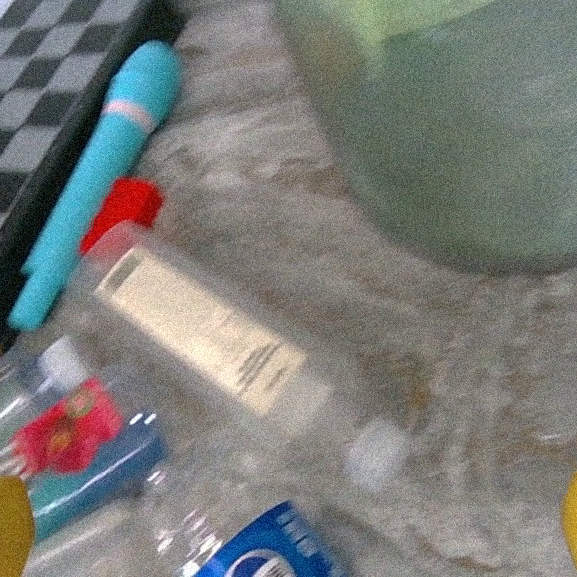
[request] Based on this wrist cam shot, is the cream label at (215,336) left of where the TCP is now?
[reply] Yes.
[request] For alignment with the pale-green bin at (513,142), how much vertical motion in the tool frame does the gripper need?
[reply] Up by 3.9 cm.
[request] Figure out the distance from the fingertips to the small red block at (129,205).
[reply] 31.3 cm.
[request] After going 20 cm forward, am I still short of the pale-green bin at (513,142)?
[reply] No.
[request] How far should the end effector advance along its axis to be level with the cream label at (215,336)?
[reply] 15.5 cm.
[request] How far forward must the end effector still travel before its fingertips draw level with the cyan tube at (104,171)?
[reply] 31.4 cm.
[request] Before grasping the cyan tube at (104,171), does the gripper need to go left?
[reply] Yes.
